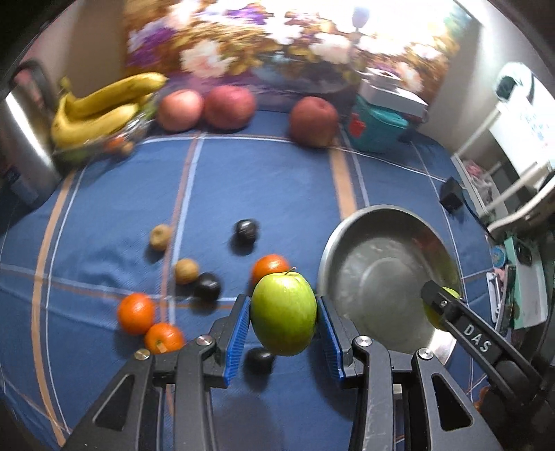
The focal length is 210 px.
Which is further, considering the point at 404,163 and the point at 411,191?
the point at 404,163

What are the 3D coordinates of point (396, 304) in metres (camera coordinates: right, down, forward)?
(0.146, 0.076, 0.234)

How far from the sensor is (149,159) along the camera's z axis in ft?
0.799

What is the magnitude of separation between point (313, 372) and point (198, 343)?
0.160m

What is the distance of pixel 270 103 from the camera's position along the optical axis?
0.314 metres

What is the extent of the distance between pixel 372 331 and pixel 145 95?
43.6 centimetres

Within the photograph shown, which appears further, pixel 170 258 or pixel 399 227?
pixel 399 227

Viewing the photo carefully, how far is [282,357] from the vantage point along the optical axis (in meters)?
0.189

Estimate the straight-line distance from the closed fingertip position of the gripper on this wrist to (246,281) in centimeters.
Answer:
8.9

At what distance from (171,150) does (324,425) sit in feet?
1.303

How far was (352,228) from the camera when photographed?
22.9 centimetres

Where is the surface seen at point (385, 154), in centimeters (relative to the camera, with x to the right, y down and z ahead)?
(19.7, -16.8, 34.2)

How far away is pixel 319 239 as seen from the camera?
0.805 feet

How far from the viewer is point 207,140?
0.891ft

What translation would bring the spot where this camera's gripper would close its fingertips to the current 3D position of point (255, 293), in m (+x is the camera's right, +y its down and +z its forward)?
(-0.014, -0.007, -0.014)

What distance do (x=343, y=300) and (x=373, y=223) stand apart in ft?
0.341

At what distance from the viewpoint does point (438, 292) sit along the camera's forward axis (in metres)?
0.131

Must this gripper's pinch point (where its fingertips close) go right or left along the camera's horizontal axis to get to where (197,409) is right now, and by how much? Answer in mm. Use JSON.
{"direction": "left", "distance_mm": 23}

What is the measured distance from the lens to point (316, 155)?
0.974ft

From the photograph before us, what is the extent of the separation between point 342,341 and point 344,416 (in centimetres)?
18.2

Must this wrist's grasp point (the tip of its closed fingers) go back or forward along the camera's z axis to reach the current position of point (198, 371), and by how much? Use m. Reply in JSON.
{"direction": "back", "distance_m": 0.071}

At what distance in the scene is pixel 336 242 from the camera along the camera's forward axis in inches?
8.30

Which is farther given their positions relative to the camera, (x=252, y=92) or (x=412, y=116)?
(x=412, y=116)

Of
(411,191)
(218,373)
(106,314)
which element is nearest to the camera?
(218,373)

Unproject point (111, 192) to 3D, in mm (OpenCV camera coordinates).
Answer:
(-230, -71, 215)

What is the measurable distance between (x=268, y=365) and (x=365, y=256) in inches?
6.64

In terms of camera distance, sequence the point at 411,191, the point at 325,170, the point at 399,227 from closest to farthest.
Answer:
the point at 399,227, the point at 325,170, the point at 411,191
